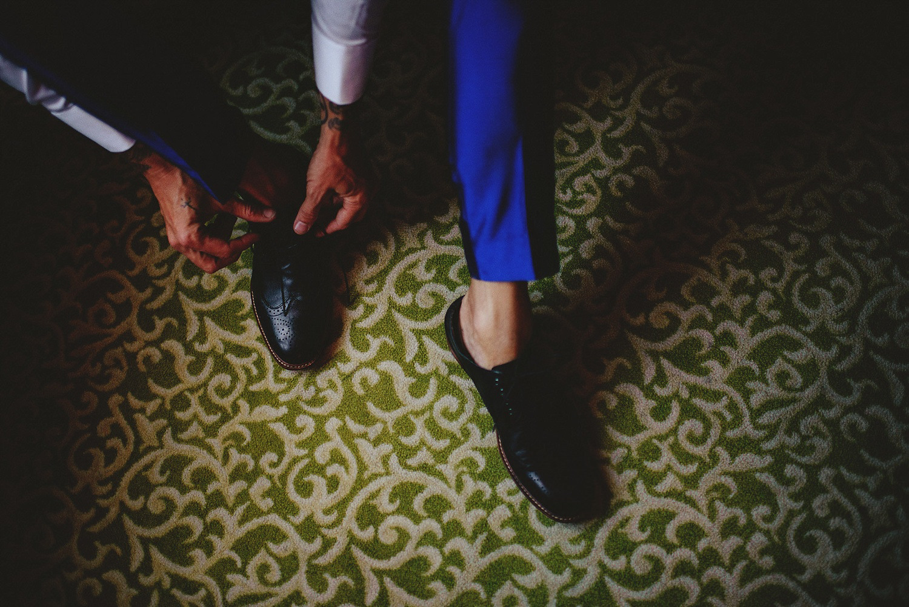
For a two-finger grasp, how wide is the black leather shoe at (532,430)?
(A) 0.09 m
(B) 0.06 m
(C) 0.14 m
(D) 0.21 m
A
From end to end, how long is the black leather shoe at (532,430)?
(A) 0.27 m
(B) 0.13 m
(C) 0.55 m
A
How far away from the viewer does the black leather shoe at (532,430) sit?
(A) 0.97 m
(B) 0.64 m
B
